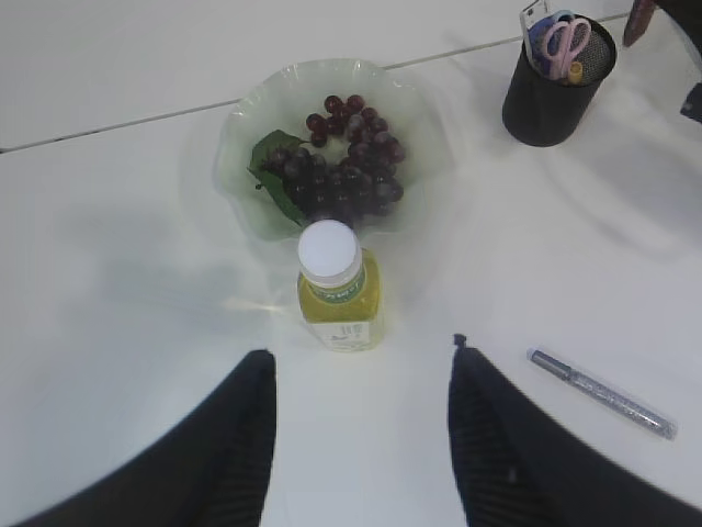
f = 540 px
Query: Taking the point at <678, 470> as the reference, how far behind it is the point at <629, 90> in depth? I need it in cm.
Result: 14.2 cm
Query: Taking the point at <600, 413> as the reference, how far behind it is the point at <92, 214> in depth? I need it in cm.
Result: 11.5 cm
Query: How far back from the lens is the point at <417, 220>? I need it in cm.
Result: 55.7 cm
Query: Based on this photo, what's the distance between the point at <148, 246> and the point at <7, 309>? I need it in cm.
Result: 15.3 cm
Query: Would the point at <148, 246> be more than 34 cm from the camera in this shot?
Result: yes
